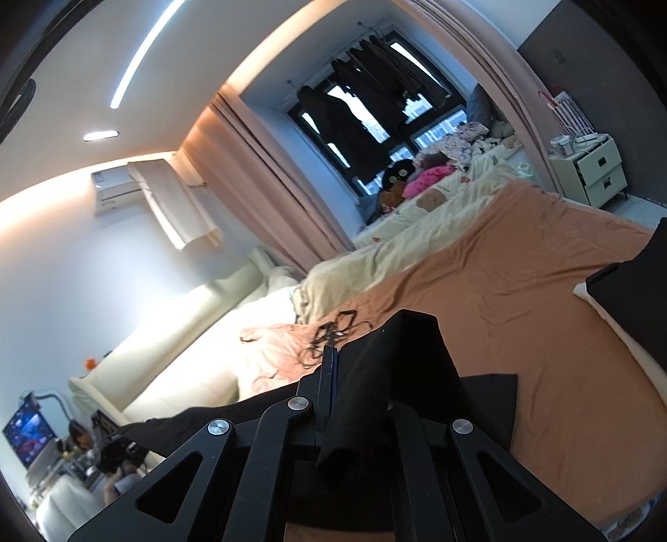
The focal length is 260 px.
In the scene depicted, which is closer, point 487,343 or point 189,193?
point 487,343

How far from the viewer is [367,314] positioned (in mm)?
1120

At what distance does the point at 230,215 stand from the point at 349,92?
5.396 ft

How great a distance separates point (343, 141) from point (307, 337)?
64.52 inches

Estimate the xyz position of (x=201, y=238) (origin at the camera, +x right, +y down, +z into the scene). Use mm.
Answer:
(-1130, -409, 1916)

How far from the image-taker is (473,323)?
23.20 inches

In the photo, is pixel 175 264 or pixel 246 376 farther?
pixel 175 264

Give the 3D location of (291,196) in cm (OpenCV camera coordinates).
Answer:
(-35.2, -70.3, 187.2)

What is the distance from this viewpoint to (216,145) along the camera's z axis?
1.810 m

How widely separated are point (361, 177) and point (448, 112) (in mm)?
1250

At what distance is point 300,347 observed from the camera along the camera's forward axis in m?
1.265

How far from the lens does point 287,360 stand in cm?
122.6

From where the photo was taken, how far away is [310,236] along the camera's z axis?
6.600 feet

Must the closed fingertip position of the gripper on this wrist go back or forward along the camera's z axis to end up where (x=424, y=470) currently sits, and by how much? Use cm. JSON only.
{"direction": "back", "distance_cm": 8.0}

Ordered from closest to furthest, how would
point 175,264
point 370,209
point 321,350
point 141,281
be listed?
point 321,350, point 141,281, point 175,264, point 370,209

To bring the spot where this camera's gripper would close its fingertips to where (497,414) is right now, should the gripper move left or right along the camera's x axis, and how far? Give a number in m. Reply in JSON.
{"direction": "right", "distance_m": 0.257}

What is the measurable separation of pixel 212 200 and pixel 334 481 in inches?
98.98

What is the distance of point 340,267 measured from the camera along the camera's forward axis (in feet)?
4.908

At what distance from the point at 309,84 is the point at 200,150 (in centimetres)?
128.9

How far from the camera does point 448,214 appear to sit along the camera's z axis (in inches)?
44.72

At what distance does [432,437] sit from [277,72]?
266.0 cm

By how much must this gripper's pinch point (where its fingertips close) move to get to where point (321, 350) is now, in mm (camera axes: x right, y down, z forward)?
(-72, 247, 1012)

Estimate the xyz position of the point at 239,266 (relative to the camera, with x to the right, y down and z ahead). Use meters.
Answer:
(-0.825, -0.180, 2.055)

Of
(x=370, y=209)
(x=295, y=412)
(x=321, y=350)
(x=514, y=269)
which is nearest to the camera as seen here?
(x=295, y=412)

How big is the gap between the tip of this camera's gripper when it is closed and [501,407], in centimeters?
36.5

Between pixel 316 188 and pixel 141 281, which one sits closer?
pixel 141 281

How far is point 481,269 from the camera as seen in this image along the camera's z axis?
2.486ft
